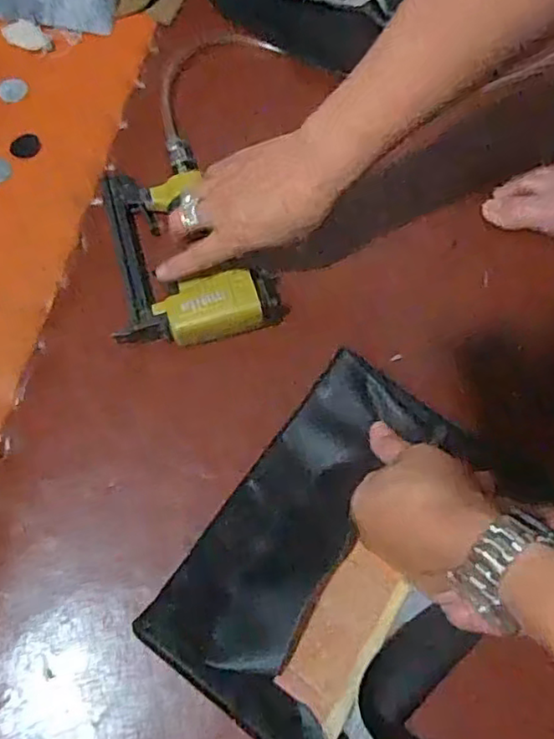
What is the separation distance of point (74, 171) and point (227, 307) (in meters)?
0.25

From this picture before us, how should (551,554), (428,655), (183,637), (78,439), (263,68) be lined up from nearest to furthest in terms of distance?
1. (551,554)
2. (183,637)
3. (428,655)
4. (78,439)
5. (263,68)

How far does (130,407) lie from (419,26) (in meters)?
0.36

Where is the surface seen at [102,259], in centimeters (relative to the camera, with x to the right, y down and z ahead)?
(-17.3, -10.9, 58.1)

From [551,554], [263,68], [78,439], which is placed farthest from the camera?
[263,68]

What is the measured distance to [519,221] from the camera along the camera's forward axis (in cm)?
59.3

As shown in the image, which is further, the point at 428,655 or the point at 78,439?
the point at 78,439

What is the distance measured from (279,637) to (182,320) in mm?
257

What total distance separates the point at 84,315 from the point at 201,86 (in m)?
0.29

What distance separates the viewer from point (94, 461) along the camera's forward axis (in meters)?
0.51

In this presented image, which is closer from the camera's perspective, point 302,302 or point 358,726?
point 358,726

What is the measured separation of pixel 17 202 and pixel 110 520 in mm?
338

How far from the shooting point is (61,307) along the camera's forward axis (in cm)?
56.2

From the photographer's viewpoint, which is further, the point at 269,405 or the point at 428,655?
the point at 269,405

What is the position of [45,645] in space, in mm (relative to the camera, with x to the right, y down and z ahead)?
(-176, 208, 450)

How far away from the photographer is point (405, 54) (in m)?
0.39

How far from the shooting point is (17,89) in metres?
0.64

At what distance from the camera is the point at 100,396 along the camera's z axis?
53.7 centimetres

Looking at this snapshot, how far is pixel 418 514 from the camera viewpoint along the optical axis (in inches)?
15.67

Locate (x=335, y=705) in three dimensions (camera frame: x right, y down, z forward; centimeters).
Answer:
(3.5, 22.1, 42.5)

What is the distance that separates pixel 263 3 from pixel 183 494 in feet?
1.80

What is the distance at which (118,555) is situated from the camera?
48.0 centimetres

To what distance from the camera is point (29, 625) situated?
45.7cm
